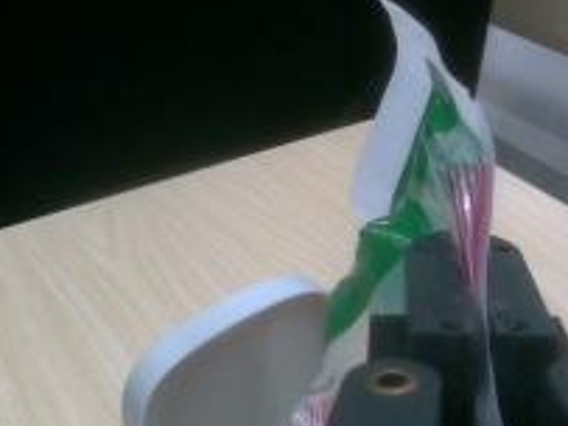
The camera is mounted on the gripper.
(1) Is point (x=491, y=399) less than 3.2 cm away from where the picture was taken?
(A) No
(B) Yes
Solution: A
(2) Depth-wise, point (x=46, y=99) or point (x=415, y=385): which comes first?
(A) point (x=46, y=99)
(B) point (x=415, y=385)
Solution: B
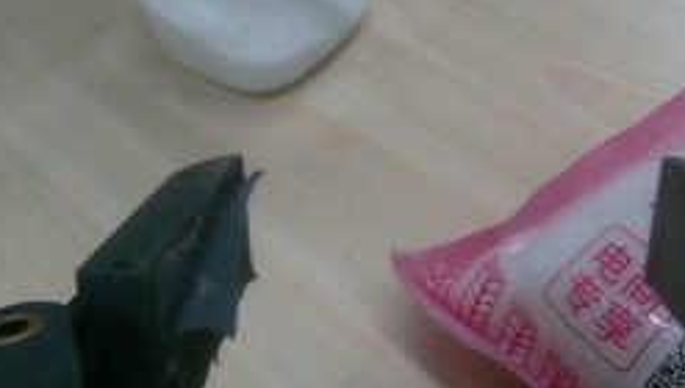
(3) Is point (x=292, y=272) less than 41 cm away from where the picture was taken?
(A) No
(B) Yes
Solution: B
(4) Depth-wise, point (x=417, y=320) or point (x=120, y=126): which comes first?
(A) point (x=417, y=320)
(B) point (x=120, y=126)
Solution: A
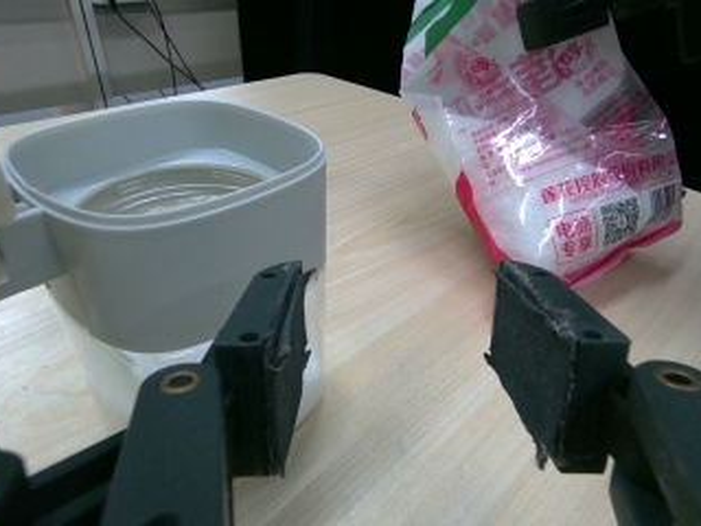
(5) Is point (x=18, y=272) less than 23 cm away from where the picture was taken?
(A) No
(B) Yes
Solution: B
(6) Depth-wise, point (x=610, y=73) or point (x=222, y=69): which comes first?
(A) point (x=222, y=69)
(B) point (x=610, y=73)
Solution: B
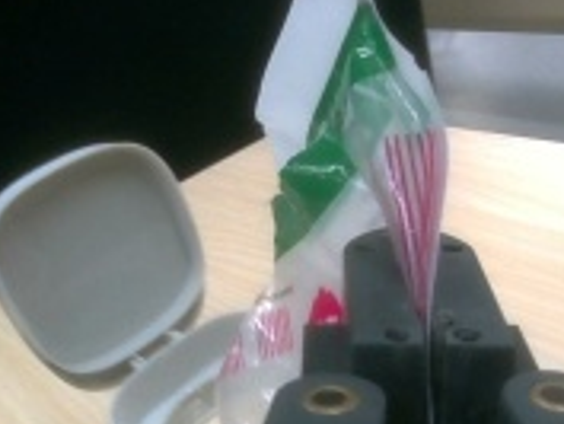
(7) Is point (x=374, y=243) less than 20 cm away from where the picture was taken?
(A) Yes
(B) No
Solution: A
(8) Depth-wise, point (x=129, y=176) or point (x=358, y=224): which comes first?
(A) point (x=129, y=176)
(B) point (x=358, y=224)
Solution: B
